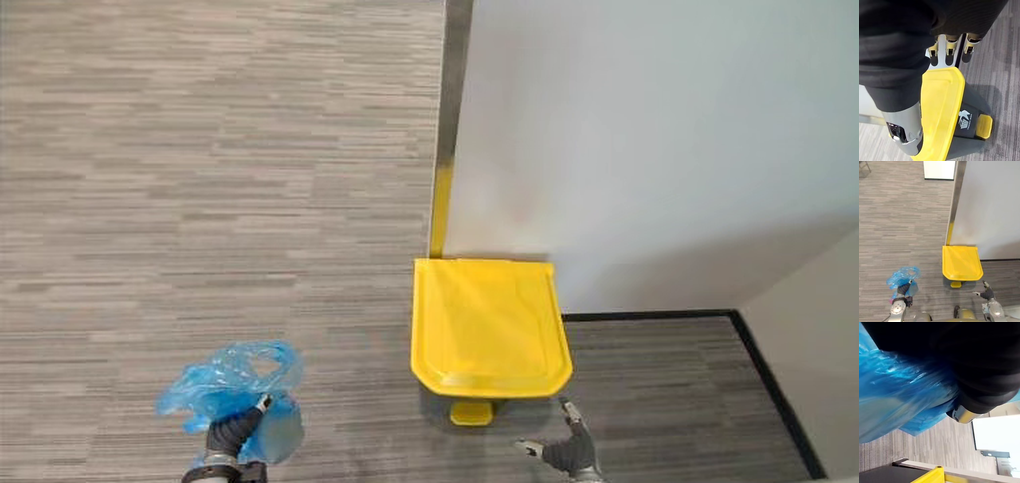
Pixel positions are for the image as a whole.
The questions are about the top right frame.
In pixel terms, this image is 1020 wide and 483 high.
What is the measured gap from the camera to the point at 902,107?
0.203 feet

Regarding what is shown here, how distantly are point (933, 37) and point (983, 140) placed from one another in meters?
0.650

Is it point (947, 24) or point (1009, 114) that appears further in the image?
point (1009, 114)

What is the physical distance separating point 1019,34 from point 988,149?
719 mm

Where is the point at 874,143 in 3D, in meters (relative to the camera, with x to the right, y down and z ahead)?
(-0.811, 0.794, 1.196)

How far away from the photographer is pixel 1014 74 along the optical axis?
616 millimetres

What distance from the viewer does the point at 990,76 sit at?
70.1 cm

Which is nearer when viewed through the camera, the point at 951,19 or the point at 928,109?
the point at 951,19

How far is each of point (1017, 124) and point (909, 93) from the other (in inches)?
24.99

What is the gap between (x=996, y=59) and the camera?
2.369ft

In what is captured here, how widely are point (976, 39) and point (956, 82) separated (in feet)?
0.694

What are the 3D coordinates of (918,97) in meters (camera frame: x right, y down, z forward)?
(-0.015, 0.012, 0.068)

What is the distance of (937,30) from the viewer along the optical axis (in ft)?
0.240

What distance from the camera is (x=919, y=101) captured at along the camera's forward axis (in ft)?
0.233

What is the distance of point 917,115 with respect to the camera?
73 mm

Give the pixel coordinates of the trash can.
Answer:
[967, 143]

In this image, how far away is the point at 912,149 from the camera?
79 millimetres
